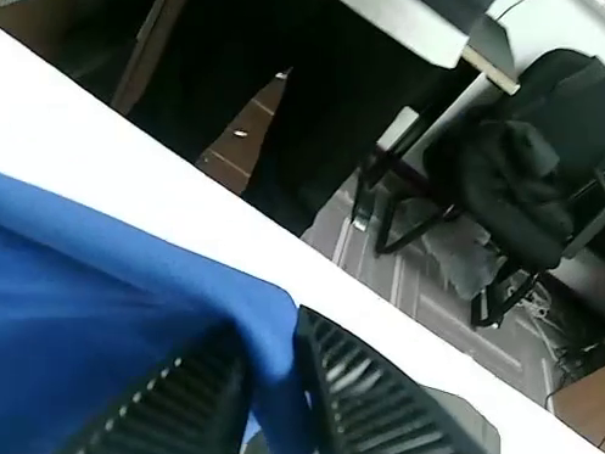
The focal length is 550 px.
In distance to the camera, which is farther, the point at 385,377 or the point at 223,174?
the point at 223,174

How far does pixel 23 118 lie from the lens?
422 mm

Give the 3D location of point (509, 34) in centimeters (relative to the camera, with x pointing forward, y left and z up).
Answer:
(181.8, -68.3, 63.4)

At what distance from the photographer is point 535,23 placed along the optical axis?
178.0 cm

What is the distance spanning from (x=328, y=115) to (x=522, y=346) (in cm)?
143.1

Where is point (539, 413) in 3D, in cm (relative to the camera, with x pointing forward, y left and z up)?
(54.4, -23.8, -18.7)

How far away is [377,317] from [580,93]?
1500 millimetres

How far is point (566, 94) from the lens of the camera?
1683mm

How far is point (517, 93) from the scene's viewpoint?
1.717m

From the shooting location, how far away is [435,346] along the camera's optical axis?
52.1 cm

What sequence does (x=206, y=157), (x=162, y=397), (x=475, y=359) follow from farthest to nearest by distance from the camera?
1. (x=475, y=359)
2. (x=206, y=157)
3. (x=162, y=397)

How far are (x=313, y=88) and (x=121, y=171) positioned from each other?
0.429 m

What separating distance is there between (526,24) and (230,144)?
3.713ft

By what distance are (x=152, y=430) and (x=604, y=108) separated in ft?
6.252

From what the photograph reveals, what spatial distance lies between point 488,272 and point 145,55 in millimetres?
1409

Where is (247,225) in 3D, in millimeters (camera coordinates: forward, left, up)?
(483, 48, 1)

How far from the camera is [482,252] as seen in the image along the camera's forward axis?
7.010 feet

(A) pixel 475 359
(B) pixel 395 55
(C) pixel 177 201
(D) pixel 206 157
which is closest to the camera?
(C) pixel 177 201

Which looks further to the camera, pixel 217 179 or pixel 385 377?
pixel 217 179

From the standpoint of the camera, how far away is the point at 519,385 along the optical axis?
5.705 feet

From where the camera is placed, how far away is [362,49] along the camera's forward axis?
2.397 feet

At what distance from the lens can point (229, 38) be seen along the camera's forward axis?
786 millimetres

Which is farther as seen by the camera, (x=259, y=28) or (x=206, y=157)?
(x=206, y=157)
